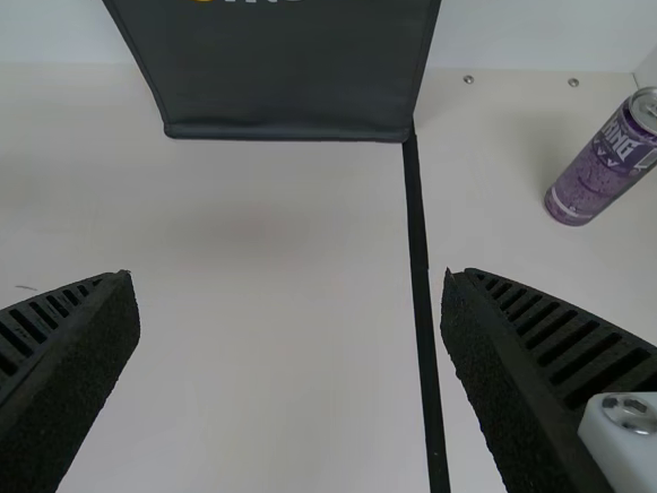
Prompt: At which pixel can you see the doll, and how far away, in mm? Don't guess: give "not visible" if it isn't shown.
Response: not visible

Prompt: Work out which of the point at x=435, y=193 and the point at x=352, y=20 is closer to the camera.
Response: the point at x=352, y=20

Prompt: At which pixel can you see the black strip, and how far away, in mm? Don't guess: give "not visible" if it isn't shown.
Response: x=420, y=266, 472mm

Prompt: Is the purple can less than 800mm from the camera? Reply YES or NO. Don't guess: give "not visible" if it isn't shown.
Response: YES

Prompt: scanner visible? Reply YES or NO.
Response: NO

